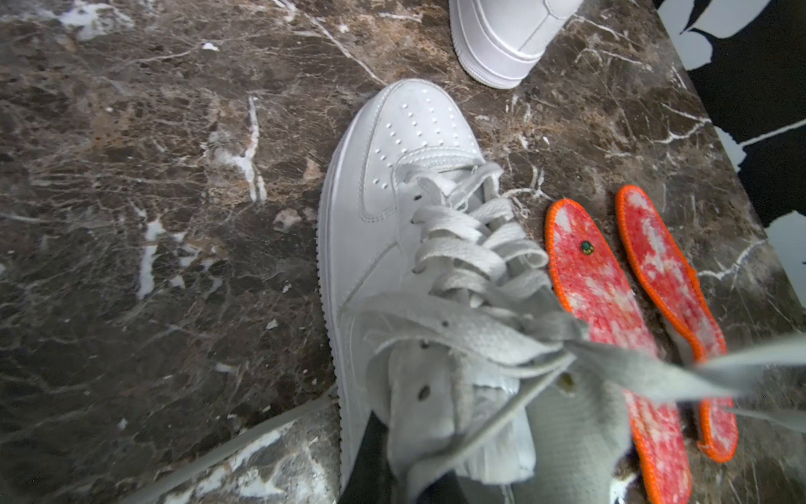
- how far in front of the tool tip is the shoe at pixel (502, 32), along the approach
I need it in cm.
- 21.2 cm
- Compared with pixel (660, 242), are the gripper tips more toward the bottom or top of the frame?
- bottom
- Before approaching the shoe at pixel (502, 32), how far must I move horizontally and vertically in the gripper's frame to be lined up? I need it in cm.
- 8.6 cm right / 12.8 cm up
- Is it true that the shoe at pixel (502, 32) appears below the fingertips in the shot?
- no
